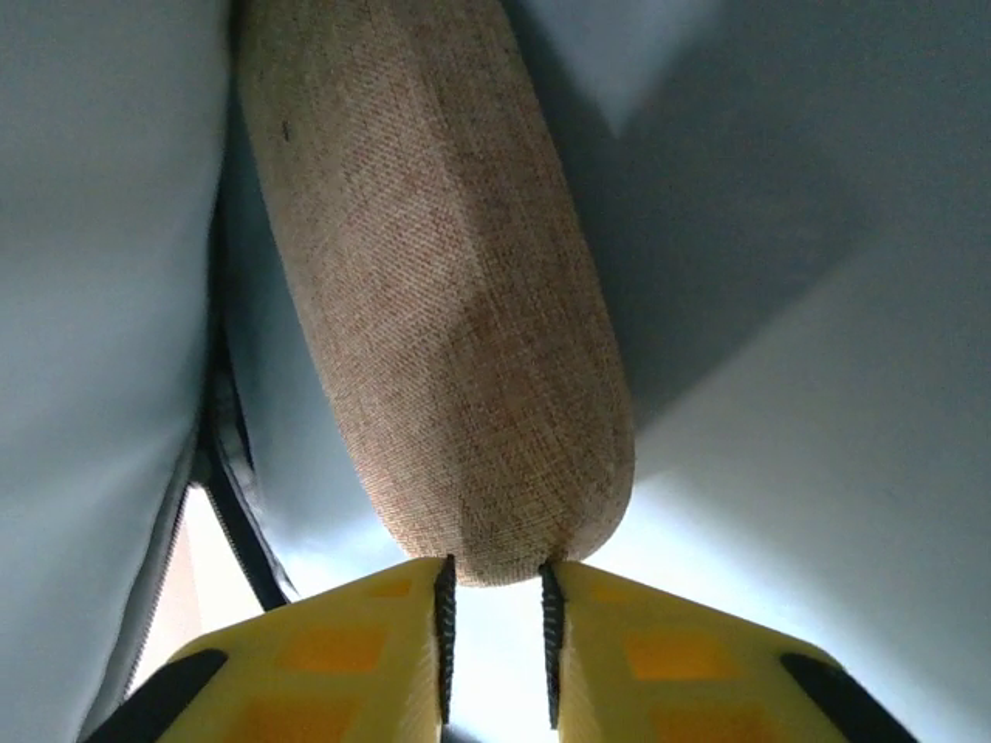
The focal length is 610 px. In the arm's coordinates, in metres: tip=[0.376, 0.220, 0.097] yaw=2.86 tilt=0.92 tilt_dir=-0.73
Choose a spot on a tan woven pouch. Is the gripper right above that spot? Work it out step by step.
Tan woven pouch: pixel (442, 279)
Where the gripper would land: (515, 583)
Gap right in the picture ≈ -0.010 m
Gap up in the picture ≈ 0.048 m
Picture right, in the arm's axes = (cos(yaw), sin(yaw)) = (cos(2.86), sin(2.86)) = (-0.961, 0.278)
Picture up, in the arm's axes = (-sin(yaw), cos(yaw)) = (-0.278, -0.961)
Move = gap right × picture right + gap up × picture up = -0.010 × (-0.961, 0.278) + 0.048 × (-0.278, -0.961) = (-0.004, -0.049) m
Target = tip + move = (0.376, 0.220) + (-0.004, -0.049) = (0.372, 0.171) m
Length of the move = √((-0.004)² + (-0.049)²) = 0.049 m
Lined up (within 0.02 m)? 0.049 ≥ 0.02, so no
